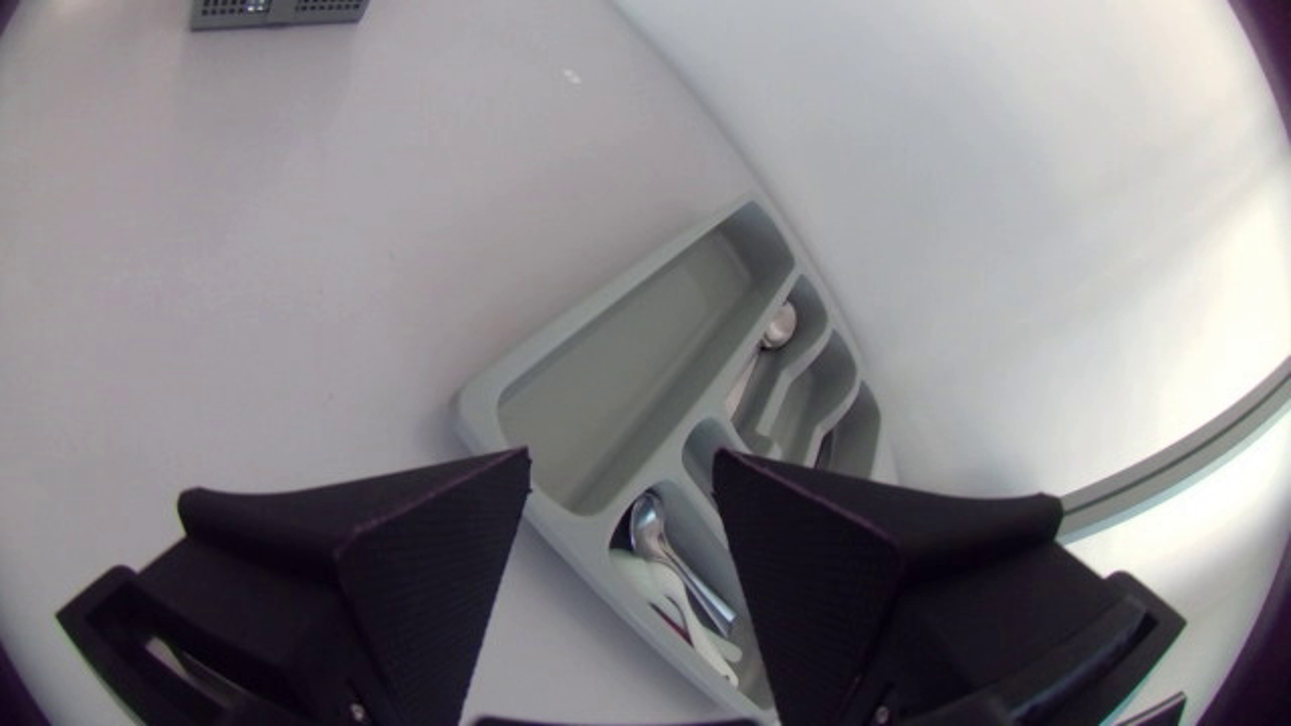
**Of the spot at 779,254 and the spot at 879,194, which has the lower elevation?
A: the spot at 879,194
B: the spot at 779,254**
B: the spot at 779,254

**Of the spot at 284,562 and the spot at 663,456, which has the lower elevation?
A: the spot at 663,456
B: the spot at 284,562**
A: the spot at 663,456

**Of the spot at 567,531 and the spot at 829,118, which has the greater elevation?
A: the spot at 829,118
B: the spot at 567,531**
A: the spot at 829,118

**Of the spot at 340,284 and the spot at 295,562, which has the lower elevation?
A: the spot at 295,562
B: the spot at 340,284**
B: the spot at 340,284

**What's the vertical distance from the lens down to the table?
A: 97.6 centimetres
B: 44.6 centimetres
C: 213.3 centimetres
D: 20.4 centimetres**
D: 20.4 centimetres

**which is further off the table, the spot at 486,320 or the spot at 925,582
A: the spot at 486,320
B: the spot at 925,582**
B: the spot at 925,582

